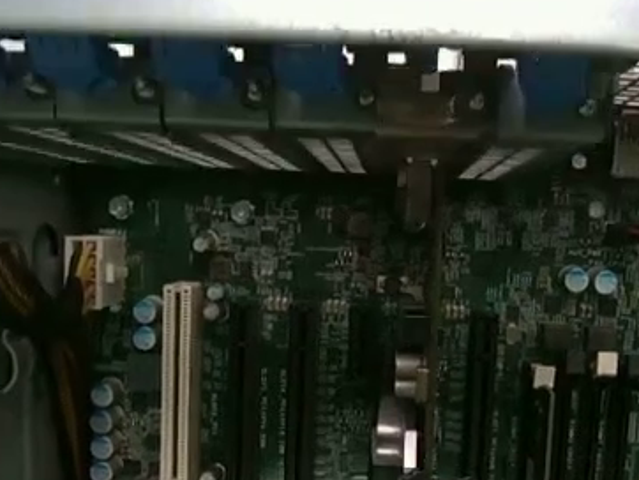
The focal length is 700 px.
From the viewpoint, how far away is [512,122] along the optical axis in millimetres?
127

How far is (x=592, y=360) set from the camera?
218 mm

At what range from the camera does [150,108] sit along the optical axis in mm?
135

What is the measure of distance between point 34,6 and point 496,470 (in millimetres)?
201

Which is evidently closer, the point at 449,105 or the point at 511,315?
the point at 449,105

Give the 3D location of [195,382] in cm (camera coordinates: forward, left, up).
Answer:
(23.8, 4.2, -4.8)

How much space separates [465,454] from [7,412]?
0.145 metres

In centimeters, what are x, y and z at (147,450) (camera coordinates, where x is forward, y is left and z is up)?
(24.6, 6.0, -7.4)

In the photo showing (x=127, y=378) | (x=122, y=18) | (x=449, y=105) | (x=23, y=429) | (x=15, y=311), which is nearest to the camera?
(x=122, y=18)

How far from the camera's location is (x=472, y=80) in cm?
12.8

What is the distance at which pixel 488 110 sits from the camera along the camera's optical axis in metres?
0.128

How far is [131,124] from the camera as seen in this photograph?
13.9cm

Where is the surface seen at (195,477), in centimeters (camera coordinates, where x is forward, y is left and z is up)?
(23.7, 4.2, -8.1)

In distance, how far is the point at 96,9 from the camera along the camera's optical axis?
0.093 m

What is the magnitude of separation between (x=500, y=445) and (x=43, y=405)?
0.152 m

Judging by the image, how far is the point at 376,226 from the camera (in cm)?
23.8

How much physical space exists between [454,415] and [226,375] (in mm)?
80

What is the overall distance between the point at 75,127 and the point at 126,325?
0.384ft

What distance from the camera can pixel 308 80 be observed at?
0.398ft

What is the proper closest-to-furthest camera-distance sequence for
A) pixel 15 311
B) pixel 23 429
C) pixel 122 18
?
pixel 122 18
pixel 15 311
pixel 23 429

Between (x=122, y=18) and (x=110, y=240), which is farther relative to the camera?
(x=110, y=240)

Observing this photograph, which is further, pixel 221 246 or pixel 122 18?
pixel 221 246

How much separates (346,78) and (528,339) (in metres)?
0.139
